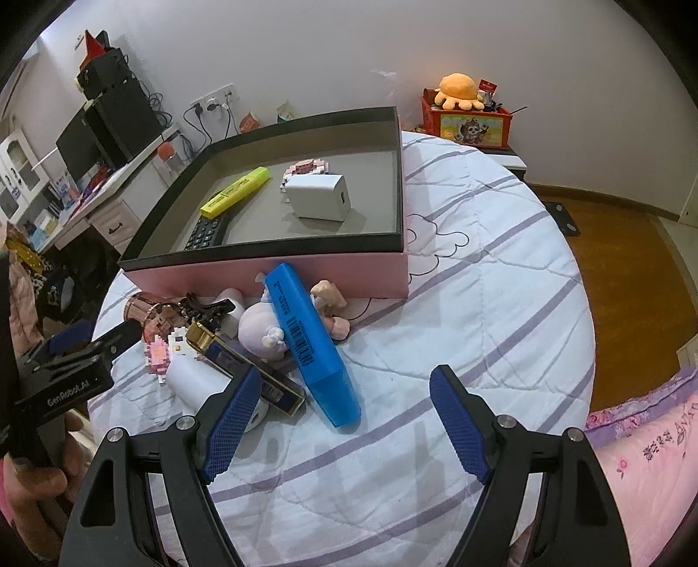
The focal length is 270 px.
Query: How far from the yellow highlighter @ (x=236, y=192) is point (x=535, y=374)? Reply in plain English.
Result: roughly 0.329m
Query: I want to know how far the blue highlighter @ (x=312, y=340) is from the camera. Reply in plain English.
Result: 0.149m.
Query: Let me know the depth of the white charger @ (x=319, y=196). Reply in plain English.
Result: Approximately 0.217m.
